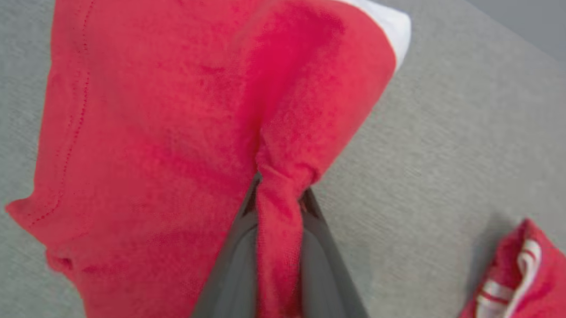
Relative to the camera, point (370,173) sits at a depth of 17.0cm.
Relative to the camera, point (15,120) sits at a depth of 14.7cm.
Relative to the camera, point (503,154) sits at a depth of 19.0cm.
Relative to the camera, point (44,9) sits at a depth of 15.7cm.
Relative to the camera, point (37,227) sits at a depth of 13.9cm.
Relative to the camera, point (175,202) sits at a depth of 13.1cm.
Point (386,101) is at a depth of 18.0cm.
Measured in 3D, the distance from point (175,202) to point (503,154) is 22.5cm.
